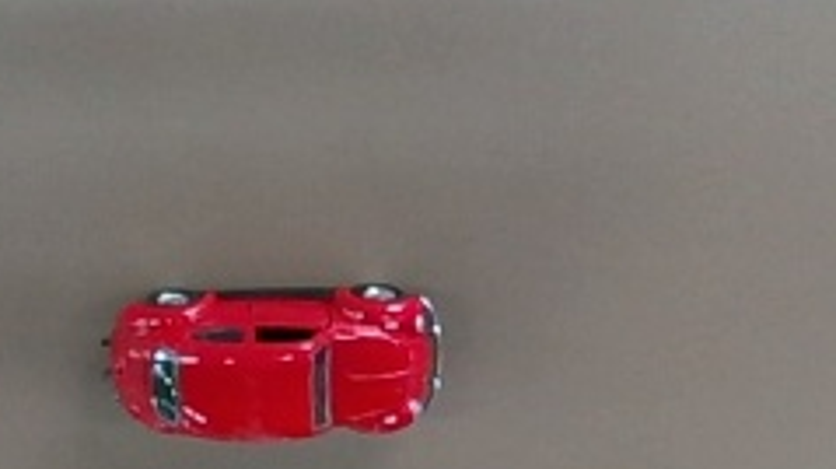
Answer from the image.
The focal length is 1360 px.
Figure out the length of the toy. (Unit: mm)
around 103 millimeters
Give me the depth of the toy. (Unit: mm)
around 407 millimeters
